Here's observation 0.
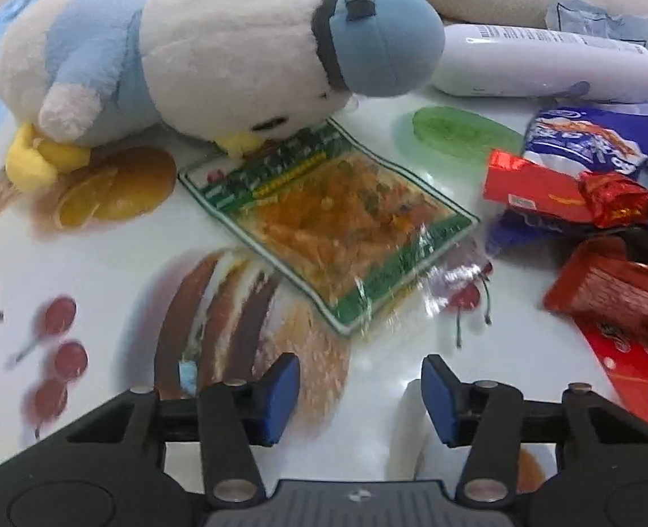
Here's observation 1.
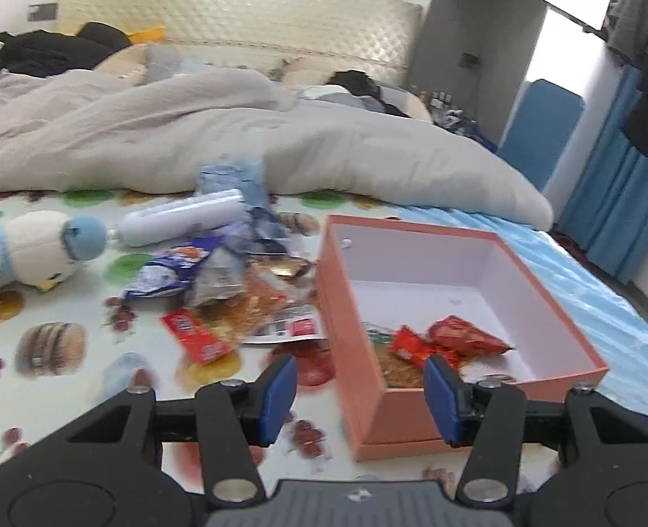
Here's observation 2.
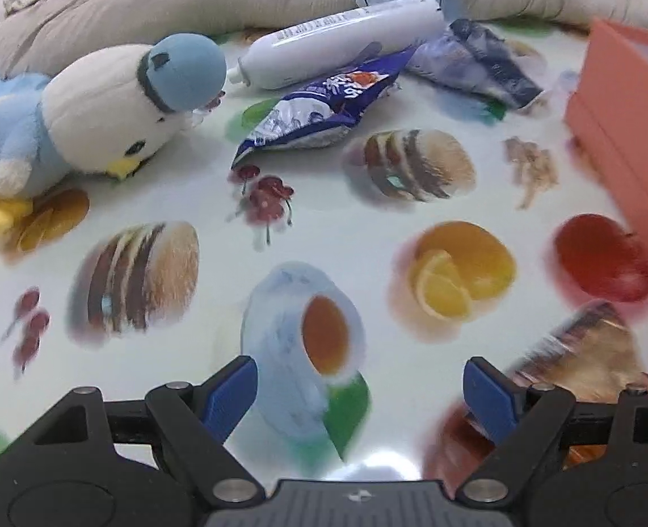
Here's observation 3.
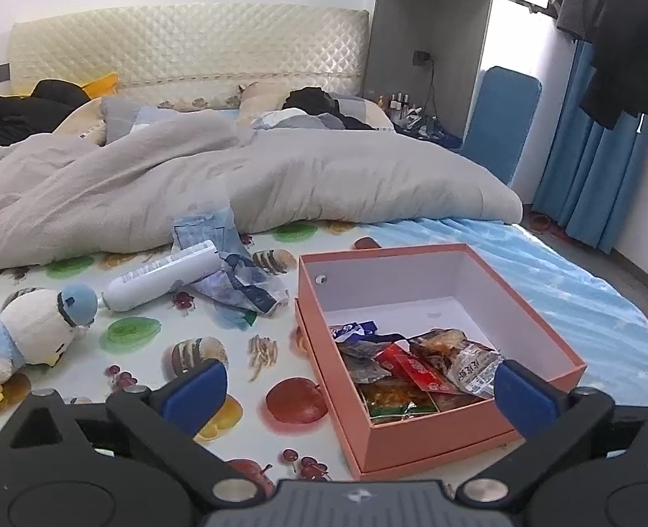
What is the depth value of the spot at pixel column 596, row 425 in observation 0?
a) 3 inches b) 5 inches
a)

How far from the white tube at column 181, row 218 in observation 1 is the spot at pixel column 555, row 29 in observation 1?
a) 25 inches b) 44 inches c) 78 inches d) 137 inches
c)

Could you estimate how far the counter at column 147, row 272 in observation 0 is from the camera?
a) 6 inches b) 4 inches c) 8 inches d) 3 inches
c)

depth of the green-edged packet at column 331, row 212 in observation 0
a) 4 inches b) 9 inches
b)

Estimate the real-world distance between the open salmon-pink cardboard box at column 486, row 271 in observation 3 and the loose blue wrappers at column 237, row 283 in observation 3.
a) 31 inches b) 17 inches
b)

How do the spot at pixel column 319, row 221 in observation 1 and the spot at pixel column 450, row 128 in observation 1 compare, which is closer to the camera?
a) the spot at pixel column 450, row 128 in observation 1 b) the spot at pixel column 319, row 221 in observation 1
b)

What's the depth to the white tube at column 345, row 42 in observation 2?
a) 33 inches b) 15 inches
b)

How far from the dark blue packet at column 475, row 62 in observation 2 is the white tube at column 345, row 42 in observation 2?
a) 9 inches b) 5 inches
b)

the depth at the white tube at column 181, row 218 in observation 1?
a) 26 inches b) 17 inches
a)

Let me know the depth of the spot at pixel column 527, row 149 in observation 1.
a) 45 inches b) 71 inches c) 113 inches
b)

